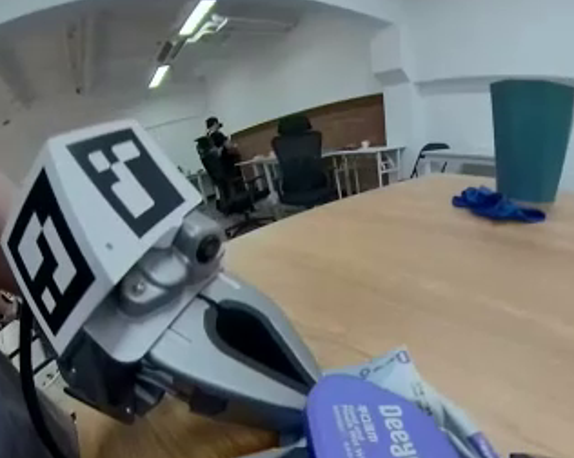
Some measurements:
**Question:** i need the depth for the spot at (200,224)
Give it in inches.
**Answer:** 6.4

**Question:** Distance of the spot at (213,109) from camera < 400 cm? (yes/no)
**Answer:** no

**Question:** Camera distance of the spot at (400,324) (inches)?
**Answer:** 8.9

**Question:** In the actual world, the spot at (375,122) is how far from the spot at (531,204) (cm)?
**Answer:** 320.7

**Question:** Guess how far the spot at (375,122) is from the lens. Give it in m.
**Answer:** 3.398

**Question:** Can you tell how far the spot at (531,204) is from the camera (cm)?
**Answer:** 48.5

